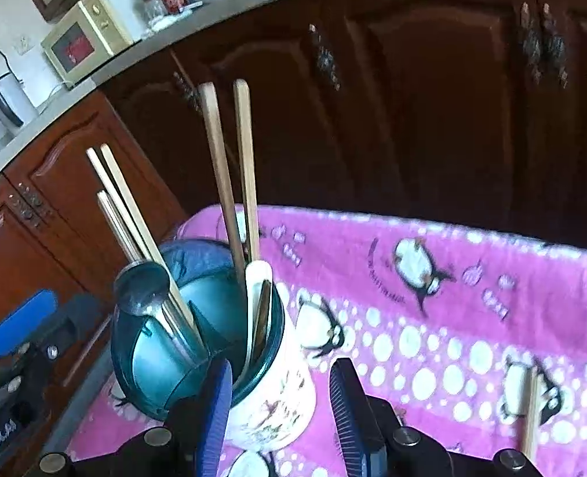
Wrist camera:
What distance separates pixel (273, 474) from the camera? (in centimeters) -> The distance from the camera to pixel (273, 474) is 22.9 centimetres.
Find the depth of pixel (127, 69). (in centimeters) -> From the lens, pixel (127, 69) is about 86.9 centimetres away.
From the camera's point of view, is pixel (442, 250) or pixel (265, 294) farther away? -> From the camera's viewpoint, the farther of pixel (265, 294) and pixel (442, 250) is pixel (442, 250).
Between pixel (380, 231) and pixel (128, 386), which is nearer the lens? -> Looking at pixel (128, 386) and pixel (380, 231), what sits nearer the lens is pixel (128, 386).
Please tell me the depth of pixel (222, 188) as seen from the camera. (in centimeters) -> Judging by eye, pixel (222, 188) is 20.3 centimetres from the camera.
